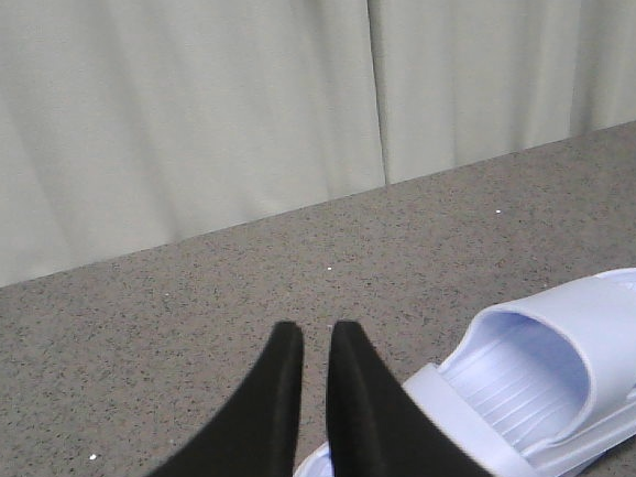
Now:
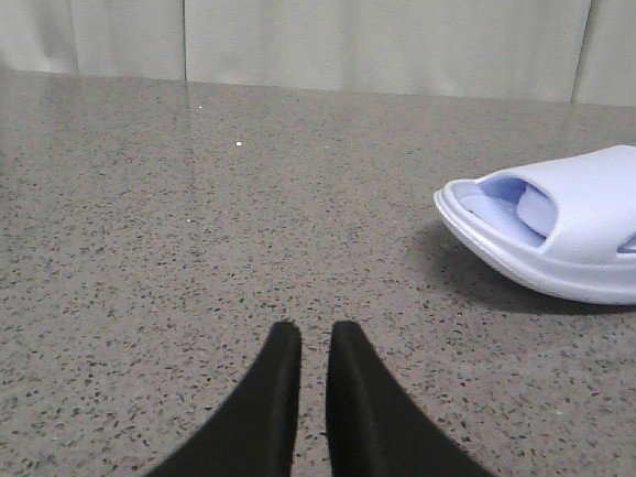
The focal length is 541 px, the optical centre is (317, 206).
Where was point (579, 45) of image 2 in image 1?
[378, 137]
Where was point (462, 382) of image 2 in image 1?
out of view
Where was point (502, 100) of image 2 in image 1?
[325, 202]
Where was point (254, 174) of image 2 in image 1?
[99, 467]
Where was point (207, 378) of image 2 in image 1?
out of view
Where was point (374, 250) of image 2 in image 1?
out of view
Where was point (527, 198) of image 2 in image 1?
hidden
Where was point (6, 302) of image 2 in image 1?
out of view
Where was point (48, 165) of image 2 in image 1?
out of view
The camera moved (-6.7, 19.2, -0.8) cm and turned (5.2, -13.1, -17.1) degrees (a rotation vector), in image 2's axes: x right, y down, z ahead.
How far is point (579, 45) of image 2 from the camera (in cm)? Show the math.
Match in image 1: (378, 137)
Lens distortion: small
Without the rotation = (378, 137) rotated by (-5.2, 13.1, 17.1) degrees = (518, 224)
Disparity in y = 224 - 45 = 179 px
Pixels from centre = 224 - 206 = 18 px
Depth = (focal length * move down - pixels from centre * move ahead) / disparity = (541 * 19.2 - 18 * (-0.8)) / 179 = (10387.2 - (-14.4)) / 179 = 10401.6 / 179 = 58.1 cm
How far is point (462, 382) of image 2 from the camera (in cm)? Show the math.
Match in image 1: out of view, so can't triangulate
Depth ≈ 21.5 cm
